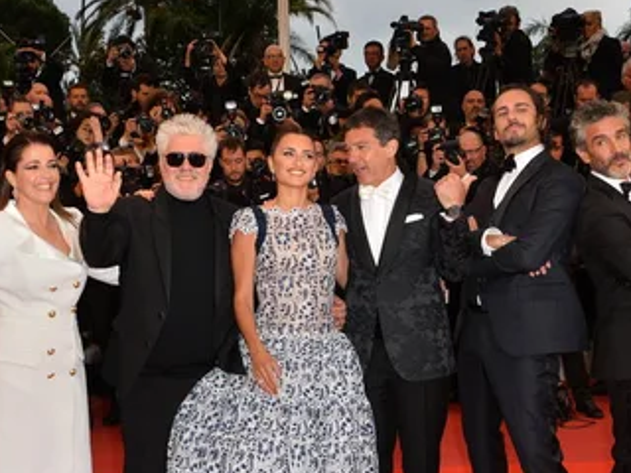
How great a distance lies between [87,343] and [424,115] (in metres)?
2.87

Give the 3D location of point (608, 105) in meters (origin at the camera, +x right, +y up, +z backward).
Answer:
(1.02, 0.46, -4.14)

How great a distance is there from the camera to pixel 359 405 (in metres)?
4.04

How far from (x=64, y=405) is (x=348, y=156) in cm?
135

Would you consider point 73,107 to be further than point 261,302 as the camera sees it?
Yes

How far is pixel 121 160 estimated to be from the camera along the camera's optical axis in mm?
6687

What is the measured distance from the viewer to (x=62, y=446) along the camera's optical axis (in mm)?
3871

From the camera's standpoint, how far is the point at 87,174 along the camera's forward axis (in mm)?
3790

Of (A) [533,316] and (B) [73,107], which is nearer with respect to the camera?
(A) [533,316]

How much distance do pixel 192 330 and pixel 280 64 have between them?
517 centimetres

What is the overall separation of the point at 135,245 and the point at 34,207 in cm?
36

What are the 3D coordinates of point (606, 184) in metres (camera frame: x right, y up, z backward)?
(1.01, 0.18, -4.11)

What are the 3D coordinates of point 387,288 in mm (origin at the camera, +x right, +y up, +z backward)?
(254, -185, -4180)

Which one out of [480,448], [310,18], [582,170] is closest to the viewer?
[480,448]

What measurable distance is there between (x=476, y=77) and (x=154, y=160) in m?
3.78

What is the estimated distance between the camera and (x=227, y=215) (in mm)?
4270

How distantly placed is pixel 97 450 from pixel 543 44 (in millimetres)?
14170

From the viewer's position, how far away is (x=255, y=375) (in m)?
4.00

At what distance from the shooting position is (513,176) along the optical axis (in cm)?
427

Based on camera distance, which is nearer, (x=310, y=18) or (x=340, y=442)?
(x=340, y=442)

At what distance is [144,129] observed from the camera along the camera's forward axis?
7418mm

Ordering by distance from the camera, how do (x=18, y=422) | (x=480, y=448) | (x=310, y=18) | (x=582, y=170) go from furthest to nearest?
(x=310, y=18), (x=582, y=170), (x=480, y=448), (x=18, y=422)

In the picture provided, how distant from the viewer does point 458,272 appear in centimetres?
411
